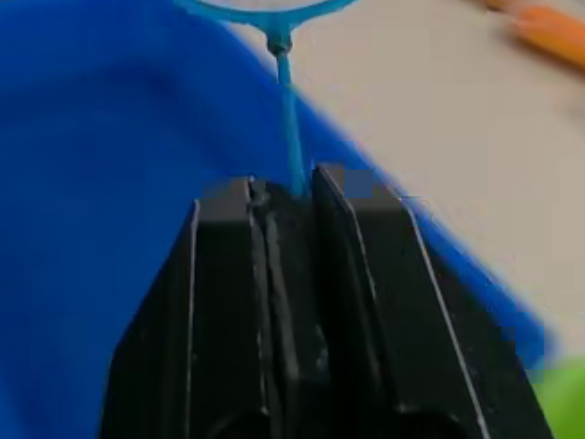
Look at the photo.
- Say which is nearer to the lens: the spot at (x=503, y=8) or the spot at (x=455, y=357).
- the spot at (x=455, y=357)
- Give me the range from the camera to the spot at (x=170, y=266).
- 0.07 metres
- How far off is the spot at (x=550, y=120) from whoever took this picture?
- 0.51 metres
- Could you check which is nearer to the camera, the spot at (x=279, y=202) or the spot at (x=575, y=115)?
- the spot at (x=279, y=202)
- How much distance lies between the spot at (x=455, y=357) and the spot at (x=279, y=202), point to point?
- 0.03 metres
